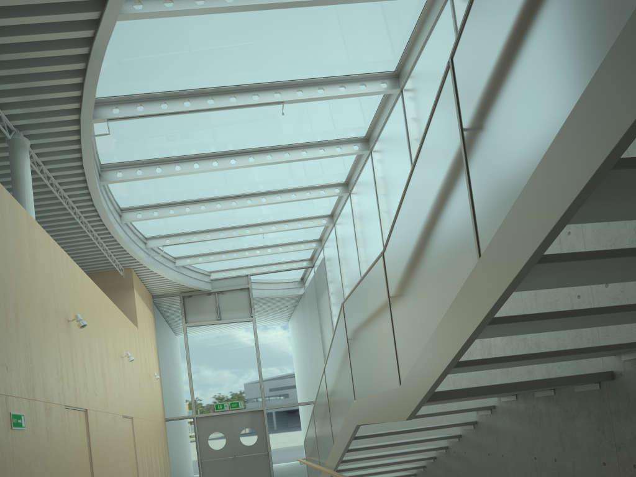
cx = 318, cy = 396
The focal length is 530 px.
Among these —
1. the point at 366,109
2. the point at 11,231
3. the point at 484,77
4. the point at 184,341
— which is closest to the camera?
the point at 484,77

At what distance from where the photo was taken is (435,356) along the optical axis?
3061 millimetres

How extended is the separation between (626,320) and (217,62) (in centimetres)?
571

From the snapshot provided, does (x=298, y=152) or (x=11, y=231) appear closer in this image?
(x=11, y=231)

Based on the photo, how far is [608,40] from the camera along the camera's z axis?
1.54m

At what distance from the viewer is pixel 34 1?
4447 mm

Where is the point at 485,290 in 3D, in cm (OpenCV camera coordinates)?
(76, -48, 240)

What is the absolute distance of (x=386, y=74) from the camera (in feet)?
23.8

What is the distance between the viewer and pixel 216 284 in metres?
15.3

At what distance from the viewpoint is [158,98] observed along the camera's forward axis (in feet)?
22.3

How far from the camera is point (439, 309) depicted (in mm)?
2979

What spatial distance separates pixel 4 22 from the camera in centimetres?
460

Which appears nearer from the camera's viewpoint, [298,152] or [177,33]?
[177,33]

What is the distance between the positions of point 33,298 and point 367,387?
12.0 feet

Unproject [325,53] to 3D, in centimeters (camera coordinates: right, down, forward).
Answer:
(10, -429, 661)

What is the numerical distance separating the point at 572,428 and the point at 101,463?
240 inches

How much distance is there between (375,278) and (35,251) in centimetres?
398

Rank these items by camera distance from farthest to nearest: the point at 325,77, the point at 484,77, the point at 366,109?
the point at 366,109 → the point at 325,77 → the point at 484,77

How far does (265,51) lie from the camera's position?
6.36 meters

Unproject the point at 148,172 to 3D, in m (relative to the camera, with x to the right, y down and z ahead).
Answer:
(-2.72, -3.58, 8.44)

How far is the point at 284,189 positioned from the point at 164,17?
528cm

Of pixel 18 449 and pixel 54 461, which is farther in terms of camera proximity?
pixel 54 461

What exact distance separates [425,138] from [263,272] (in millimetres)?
12974
